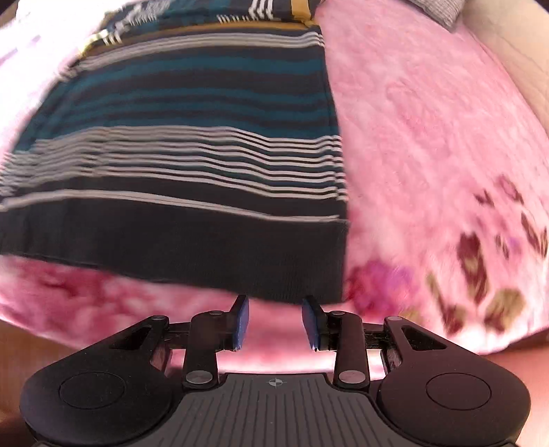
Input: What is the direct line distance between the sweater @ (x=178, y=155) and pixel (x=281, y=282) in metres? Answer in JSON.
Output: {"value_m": 0.147}
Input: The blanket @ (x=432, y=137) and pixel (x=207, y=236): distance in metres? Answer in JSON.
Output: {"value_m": 0.266}
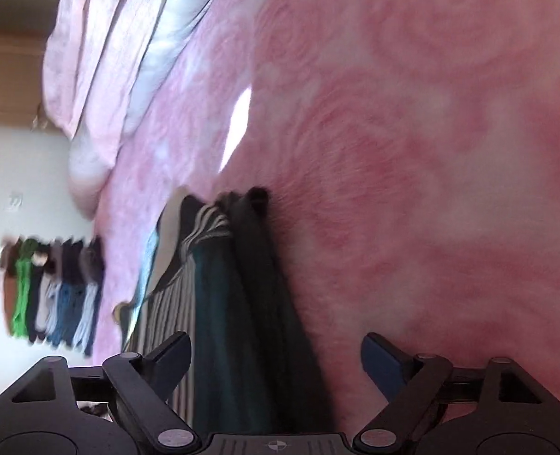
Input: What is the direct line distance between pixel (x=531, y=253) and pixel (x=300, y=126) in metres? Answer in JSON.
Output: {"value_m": 0.159}
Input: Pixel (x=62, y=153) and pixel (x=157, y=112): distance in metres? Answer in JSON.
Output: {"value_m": 1.976}
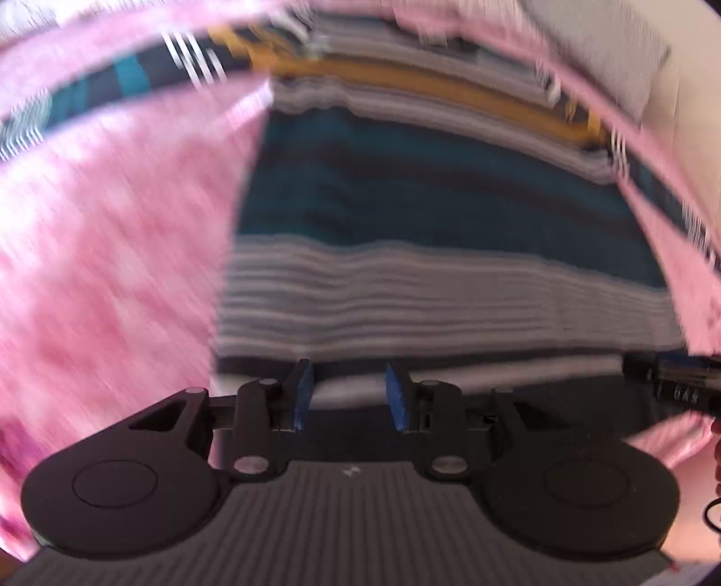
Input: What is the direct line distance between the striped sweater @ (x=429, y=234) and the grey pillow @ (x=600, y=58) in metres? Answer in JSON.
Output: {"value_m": 0.744}
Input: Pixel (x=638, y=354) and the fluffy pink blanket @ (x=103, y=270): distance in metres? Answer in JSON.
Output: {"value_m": 0.437}
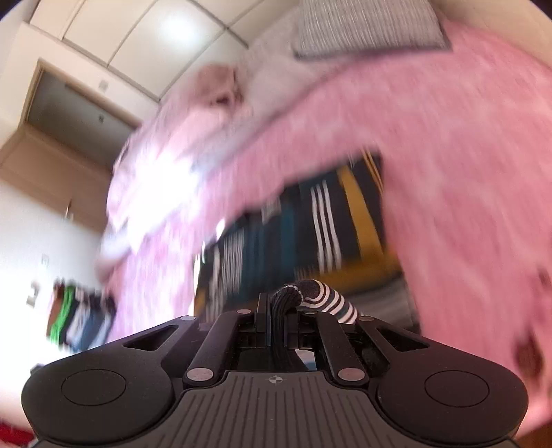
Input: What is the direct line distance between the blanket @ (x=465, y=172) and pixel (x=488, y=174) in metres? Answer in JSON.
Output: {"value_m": 0.035}
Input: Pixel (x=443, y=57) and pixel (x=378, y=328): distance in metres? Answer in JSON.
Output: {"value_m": 0.566}
